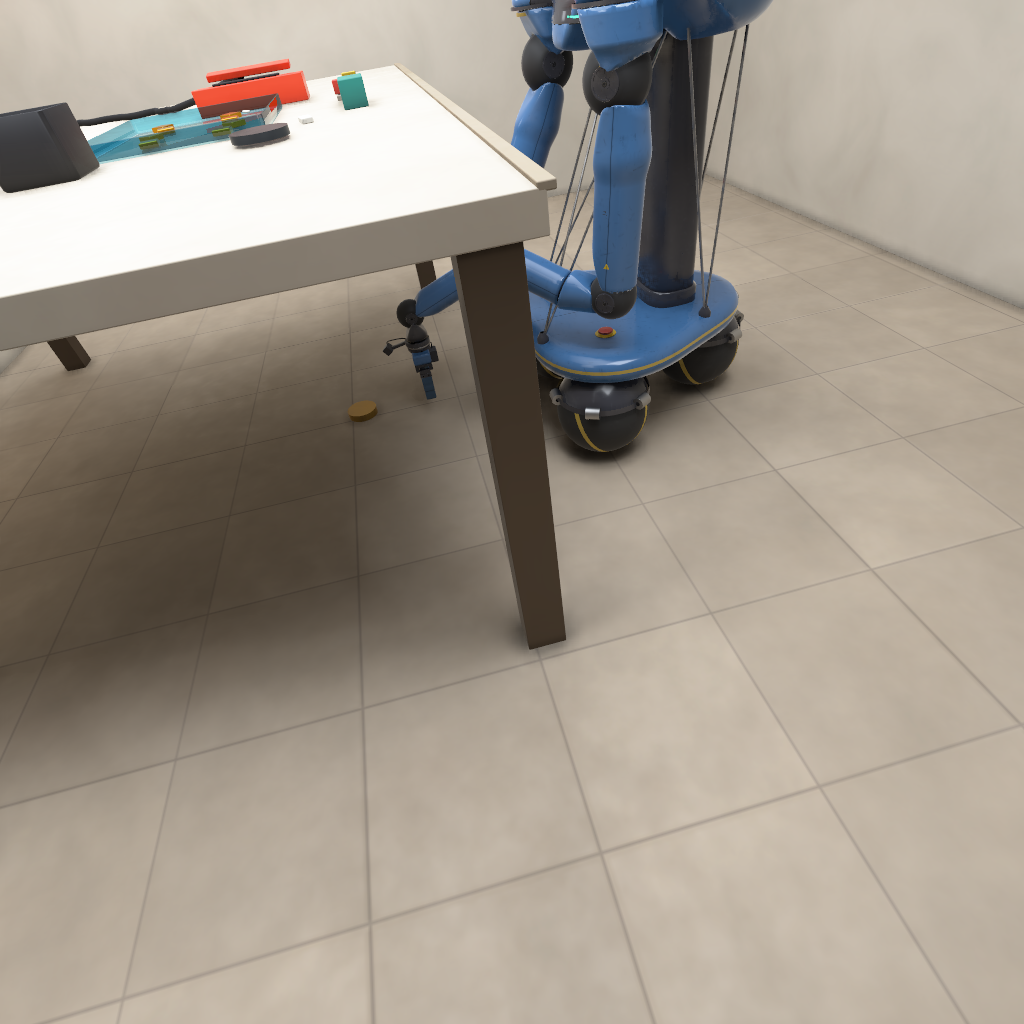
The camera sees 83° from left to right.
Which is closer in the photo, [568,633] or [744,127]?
[568,633]

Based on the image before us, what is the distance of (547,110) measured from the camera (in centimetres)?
128.1

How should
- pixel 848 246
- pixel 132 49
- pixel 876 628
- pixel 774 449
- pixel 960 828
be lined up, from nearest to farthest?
pixel 960 828 < pixel 876 628 < pixel 774 449 < pixel 848 246 < pixel 132 49

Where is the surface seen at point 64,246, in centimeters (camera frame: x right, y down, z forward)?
(-47.1, -28.0, 60.4)

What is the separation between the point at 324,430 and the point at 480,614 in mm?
870

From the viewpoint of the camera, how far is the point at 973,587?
1015 mm

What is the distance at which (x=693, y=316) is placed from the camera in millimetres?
1328

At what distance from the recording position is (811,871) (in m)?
0.737

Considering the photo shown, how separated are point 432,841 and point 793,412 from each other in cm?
127.1

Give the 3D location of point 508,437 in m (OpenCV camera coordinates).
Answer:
(-0.004, -0.095, 0.729)

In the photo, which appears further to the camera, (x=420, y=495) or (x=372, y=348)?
(x=372, y=348)

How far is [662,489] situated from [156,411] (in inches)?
65.36

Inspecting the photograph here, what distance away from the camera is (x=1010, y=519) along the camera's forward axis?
1.116m

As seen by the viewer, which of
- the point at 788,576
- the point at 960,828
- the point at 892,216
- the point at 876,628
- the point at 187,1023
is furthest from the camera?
the point at 892,216

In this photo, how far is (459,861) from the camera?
2.615ft

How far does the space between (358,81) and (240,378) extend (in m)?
1.146

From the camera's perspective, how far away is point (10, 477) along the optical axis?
1.712 meters

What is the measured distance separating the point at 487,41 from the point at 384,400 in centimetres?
211.4

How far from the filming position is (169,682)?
1085 mm

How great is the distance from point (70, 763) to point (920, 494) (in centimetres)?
168.8

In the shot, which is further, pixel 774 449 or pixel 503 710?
pixel 774 449

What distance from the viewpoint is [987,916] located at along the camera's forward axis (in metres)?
0.682

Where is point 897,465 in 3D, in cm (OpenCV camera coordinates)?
(85.1, -10.3, 126.7)
